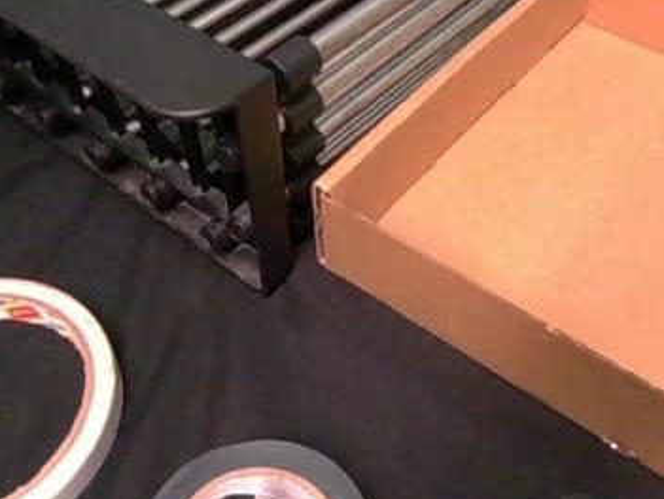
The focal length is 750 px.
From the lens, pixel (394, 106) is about 0.270 m away.
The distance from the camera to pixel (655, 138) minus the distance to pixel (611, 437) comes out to 0.090 m.
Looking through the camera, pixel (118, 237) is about 0.282 m away.
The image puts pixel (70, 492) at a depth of 0.212 m.
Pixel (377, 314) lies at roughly 0.254 m from the camera.
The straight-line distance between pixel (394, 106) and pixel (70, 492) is 0.165 m.
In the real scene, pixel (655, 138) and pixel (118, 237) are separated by 0.219 m, point to point.
